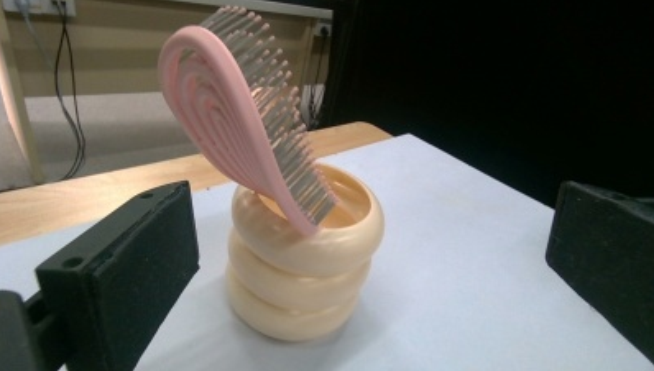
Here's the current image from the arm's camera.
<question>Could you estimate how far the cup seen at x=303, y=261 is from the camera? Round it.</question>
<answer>The camera is 8 in from the cup seen at x=303, y=261.</answer>
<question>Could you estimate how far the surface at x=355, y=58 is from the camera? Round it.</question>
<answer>The camera is 58 in from the surface at x=355, y=58.</answer>
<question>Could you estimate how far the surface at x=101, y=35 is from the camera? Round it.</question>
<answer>The camera is 48 in from the surface at x=101, y=35.</answer>
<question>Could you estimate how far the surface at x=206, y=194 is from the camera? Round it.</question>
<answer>The camera is 15 in from the surface at x=206, y=194.</answer>
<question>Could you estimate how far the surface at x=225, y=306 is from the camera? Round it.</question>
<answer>The camera is 10 in from the surface at x=225, y=306.</answer>
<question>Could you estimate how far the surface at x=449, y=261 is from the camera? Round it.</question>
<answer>The camera is 14 in from the surface at x=449, y=261.</answer>
